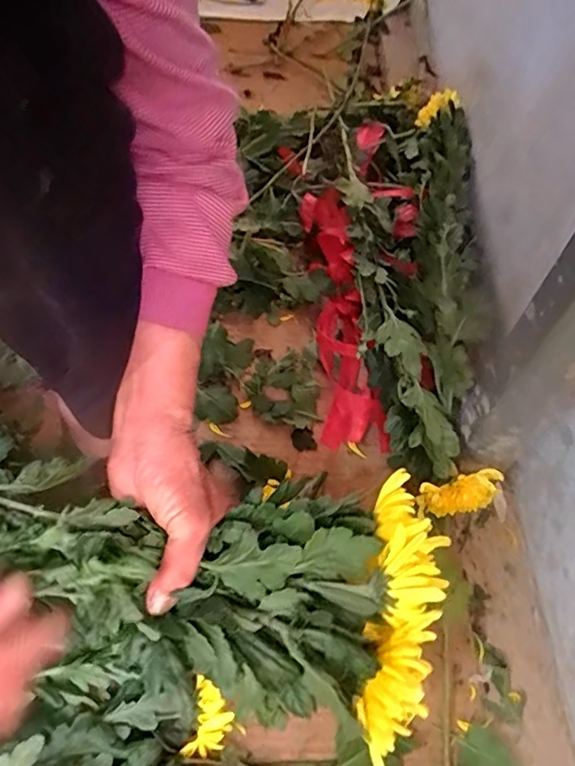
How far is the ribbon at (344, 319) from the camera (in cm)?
61.6
